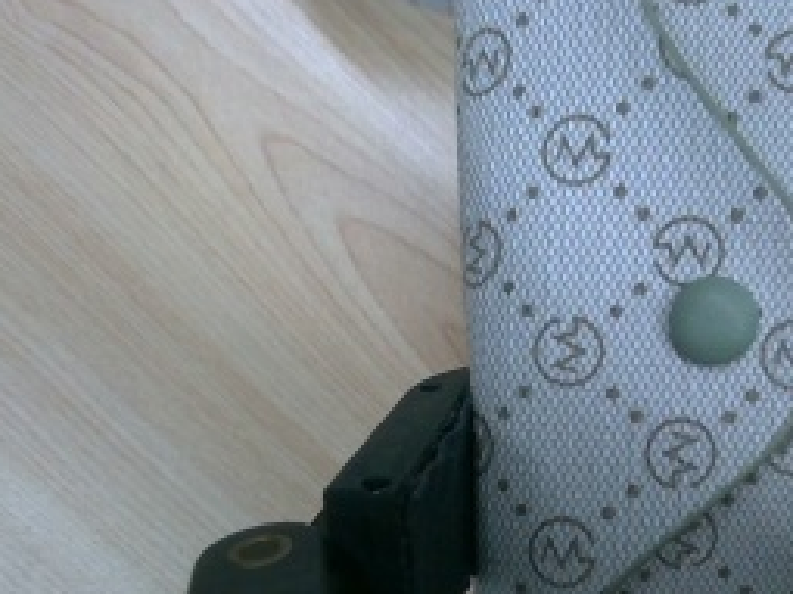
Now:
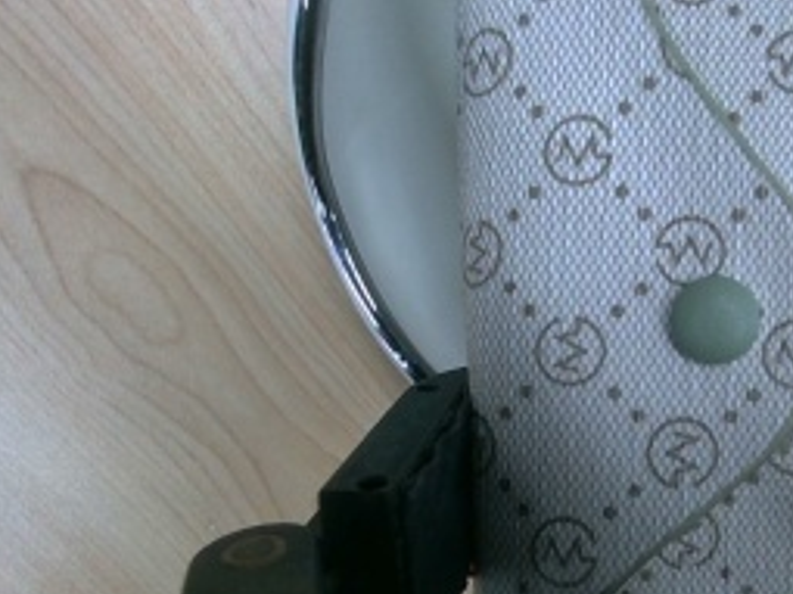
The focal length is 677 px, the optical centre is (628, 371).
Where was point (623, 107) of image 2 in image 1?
moved
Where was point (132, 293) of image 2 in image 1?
out of view
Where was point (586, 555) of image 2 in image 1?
moved
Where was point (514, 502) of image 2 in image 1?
moved
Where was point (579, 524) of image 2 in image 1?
moved
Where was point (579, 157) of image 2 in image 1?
moved
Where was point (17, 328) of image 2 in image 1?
out of view
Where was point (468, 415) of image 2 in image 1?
on the gripper
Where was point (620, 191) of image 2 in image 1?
moved
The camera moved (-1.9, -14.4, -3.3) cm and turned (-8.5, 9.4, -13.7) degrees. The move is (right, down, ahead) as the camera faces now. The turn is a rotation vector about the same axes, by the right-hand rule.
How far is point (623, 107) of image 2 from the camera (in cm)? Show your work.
Match in image 1: it moved, so can't triangulate
Depth by eye ~ 7.3 cm
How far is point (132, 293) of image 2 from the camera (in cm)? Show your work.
Match in image 1: out of view, so can't triangulate
Depth by eye ~ 15.5 cm
